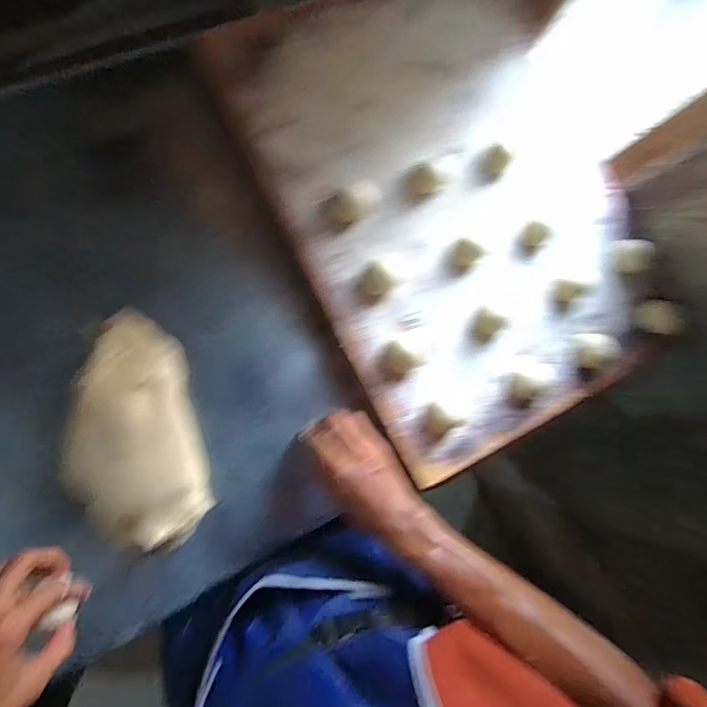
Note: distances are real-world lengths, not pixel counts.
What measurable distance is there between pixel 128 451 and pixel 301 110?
1.469 feet

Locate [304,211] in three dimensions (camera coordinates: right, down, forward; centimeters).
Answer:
(-5.9, -17.1, 46.3)

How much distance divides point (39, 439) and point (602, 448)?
3.285 feet

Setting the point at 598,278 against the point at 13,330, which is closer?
the point at 13,330

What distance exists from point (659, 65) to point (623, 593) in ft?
3.23

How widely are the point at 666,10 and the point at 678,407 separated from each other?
58.3cm

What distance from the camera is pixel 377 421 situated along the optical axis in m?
0.46

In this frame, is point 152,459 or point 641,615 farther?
point 641,615

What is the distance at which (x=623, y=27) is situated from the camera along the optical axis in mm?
551

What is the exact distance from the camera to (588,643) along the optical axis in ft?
1.10

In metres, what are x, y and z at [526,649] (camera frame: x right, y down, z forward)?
(0.140, 0.241, 0.329)

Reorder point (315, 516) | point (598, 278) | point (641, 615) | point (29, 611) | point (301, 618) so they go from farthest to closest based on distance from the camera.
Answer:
point (641, 615) → point (598, 278) → point (315, 516) → point (301, 618) → point (29, 611)

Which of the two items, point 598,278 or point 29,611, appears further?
point 598,278

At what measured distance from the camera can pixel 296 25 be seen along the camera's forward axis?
1.675 ft

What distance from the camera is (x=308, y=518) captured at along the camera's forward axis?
0.46 meters

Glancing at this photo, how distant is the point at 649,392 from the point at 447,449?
528mm

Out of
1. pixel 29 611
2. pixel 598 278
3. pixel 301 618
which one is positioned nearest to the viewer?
pixel 29 611

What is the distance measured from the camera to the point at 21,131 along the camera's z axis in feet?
1.29

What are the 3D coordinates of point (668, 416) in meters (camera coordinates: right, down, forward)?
(0.552, 0.110, 0.716)

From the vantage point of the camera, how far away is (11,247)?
0.41m

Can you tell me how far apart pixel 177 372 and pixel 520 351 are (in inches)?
16.09

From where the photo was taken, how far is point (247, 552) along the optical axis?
1.469ft

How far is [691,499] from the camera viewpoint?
69.2cm
